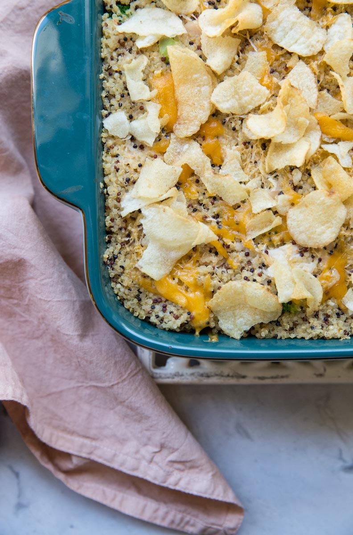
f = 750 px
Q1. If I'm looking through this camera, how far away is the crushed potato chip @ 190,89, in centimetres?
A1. Somewhere near 42.6 centimetres.

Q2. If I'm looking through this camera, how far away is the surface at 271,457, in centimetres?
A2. Somewhere near 52.3 centimetres.

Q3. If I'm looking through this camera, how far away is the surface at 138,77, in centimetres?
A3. Somewhere near 42.7 centimetres.

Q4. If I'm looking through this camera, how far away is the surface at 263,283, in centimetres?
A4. Somewhere near 42.8 centimetres.

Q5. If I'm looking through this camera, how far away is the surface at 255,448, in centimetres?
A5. Somewhere near 52.4 centimetres.

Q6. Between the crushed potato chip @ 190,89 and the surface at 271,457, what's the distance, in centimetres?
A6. It comes to 26.0 centimetres.

